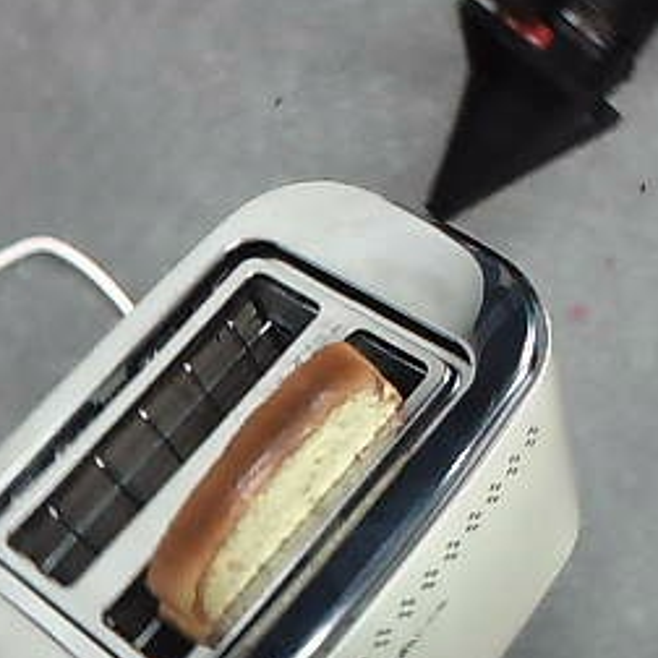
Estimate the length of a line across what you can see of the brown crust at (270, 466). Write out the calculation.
True span: about 10.4 cm
Edge pixels: (164, 616), (353, 350)
Span in pixels = sqrt((353 - 164)^2 + (616 - 350)^2) = 326 px
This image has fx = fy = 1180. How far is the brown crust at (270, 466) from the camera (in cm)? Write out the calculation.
Depth = focal length * true span / span in pixels = 1180 * 10.4 / 326 = 37.6 cm
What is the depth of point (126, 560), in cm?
40.9
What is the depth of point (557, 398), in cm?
44.7
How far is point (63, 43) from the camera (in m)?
0.825
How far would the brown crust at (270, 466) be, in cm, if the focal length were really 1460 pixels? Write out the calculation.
Depth = focal length * true span / span in pixels = 1460 * 10.4 / 326 = 46.6 cm
